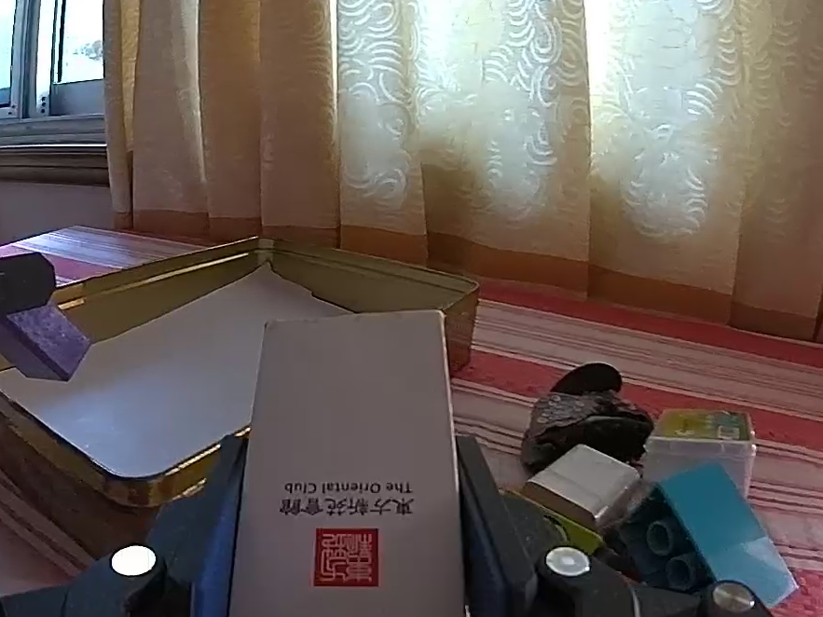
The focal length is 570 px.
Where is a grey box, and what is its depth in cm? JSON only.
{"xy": [350, 492], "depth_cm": 9.8}
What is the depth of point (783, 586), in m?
0.14
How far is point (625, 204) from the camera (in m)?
0.49
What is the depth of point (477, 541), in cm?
8.7
